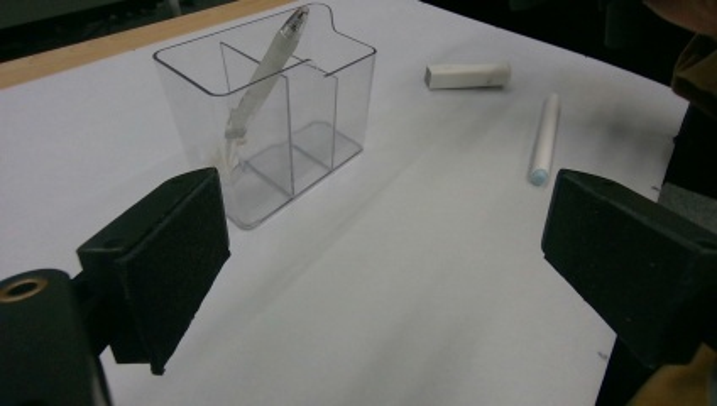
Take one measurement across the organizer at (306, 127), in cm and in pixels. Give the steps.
True size: about 13.3 cm
Edge pixels: (183, 146), (371, 83)
Apparent size = sqrt((371 - 183)^2 + (146 - 83)^2) = 198 px
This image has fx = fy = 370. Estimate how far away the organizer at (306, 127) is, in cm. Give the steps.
Distance from the camera = focal length * true size / apparent size = 370 * 13.3 / 198 = 24.9 cm
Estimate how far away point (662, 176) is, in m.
0.321
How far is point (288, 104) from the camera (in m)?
0.209
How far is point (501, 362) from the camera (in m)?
0.199
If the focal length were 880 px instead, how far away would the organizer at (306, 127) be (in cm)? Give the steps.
Distance from the camera = focal length * true size / apparent size = 880 * 13.3 / 198 = 59.1 cm
